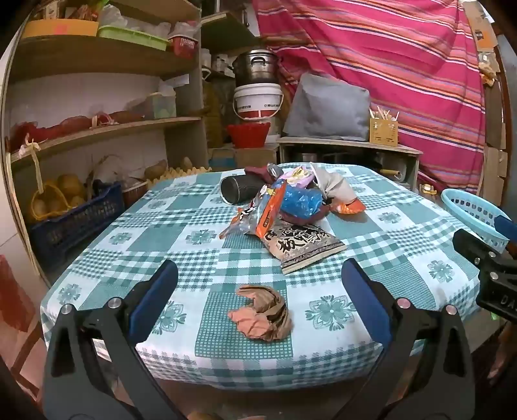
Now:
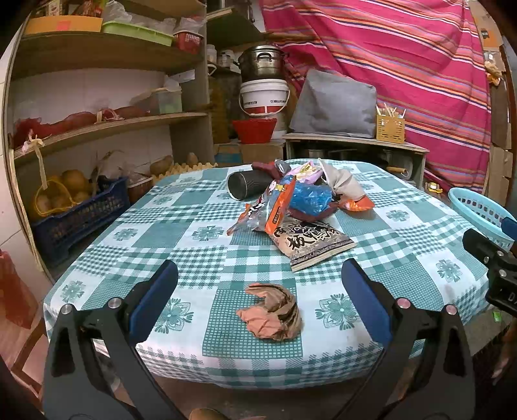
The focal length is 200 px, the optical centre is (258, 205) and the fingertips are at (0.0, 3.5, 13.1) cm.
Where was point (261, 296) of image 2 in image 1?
[251, 297]
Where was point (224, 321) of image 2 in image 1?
[215, 322]
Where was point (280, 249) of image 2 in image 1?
[271, 252]
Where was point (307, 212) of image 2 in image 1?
[298, 215]
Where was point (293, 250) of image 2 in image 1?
[284, 253]
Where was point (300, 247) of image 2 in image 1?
[290, 250]
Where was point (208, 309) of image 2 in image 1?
[201, 311]
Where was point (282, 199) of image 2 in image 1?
[273, 203]
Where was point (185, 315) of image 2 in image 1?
[179, 317]
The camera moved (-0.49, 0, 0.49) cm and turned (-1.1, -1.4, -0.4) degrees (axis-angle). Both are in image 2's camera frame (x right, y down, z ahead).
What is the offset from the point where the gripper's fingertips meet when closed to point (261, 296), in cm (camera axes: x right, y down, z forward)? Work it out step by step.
Same point in image 1: (251, 297)
Lens distortion: small
Without the rotation = (251, 297) rotated by (1.1, 1.4, 0.4) degrees = (255, 292)
Shift in x = 255 - 261 = -6 px, too small to triangulate
Depth by eye: about 14.3 cm
Right of the camera: about 0.3 cm
Down from the camera: about 7.0 cm
Offset = (right, down, depth) - fingertips = (0.3, 7.0, 14.3) - (0.0, 3.5, 13.1) = (0.3, 3.5, 1.2) cm
Between the fingers? no
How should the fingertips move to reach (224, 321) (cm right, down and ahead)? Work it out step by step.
Same point in image 1: (215, 322)
Lens distortion: too large to triangulate
Depth by eye: about 15.3 cm
Right of the camera: about -3.0 cm
Down from the camera: about 10.2 cm
Offset = (right, down, depth) - fingertips = (-3.0, 10.2, 15.3) - (0.0, 3.5, 13.1) = (-3.0, 6.7, 2.2) cm
Between the fingers? no
